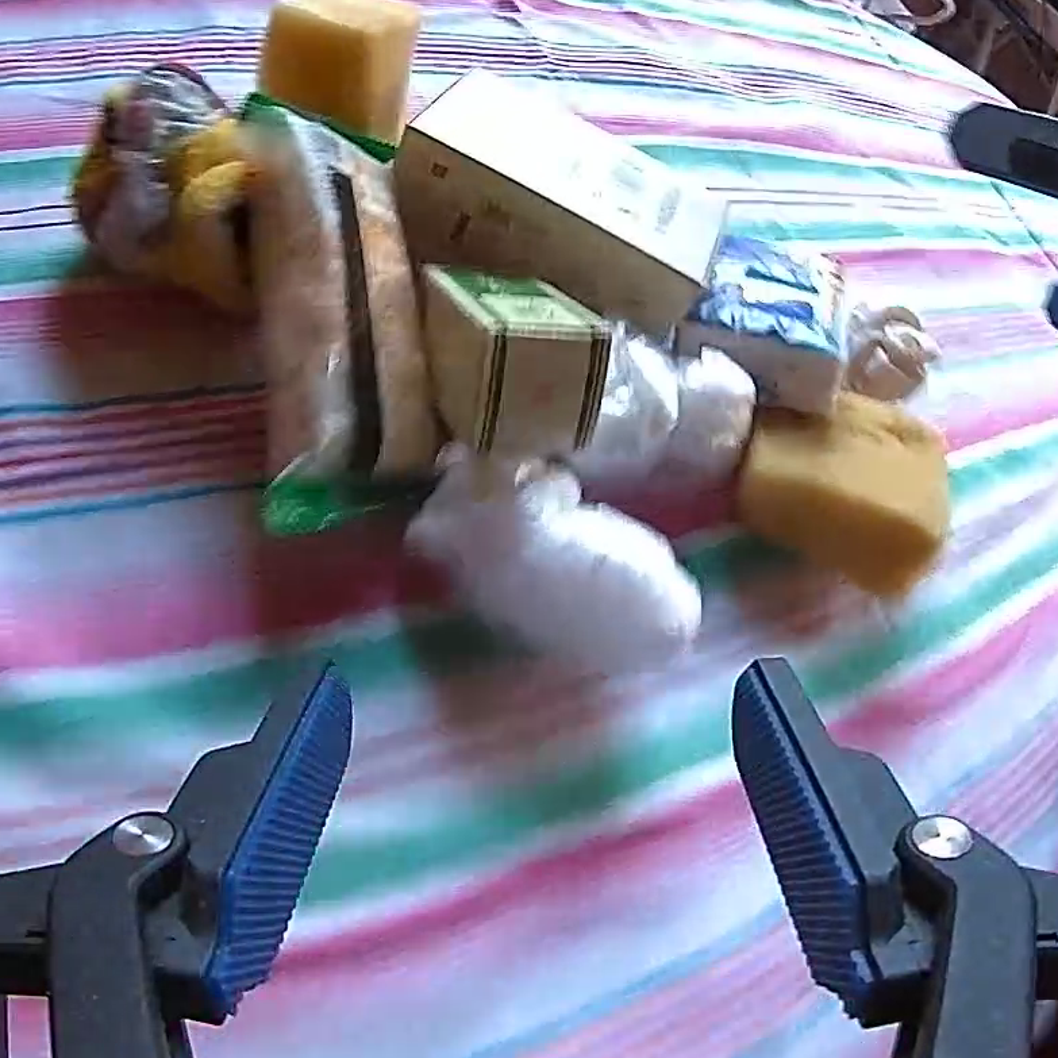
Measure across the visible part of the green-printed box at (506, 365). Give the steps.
Actual size ≈ 4.1 cm
Edges: (426, 356), (607, 378)
Size in pixels = √((607 − 426)² + (378 − 356)²) = 182 px
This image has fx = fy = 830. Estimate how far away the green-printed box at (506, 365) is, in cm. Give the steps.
Depth = focal length × actual size ÷ size in pixels = 830 × 4.1 ÷ 182 = 18.7 cm
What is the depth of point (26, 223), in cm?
21.3
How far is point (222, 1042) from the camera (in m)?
0.127
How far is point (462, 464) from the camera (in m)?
0.188
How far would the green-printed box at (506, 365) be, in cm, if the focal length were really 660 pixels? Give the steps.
Depth = focal length × actual size ÷ size in pixels = 660 × 4.1 ÷ 182 = 14.9 cm
